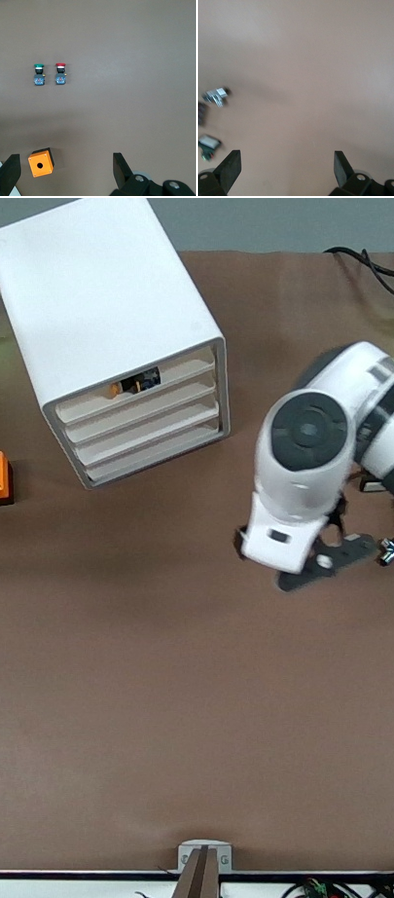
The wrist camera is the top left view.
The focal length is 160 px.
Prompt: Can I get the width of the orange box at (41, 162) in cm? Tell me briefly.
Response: About 8.2 cm.

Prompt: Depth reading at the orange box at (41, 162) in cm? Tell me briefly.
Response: Somewhere near 58.2 cm.

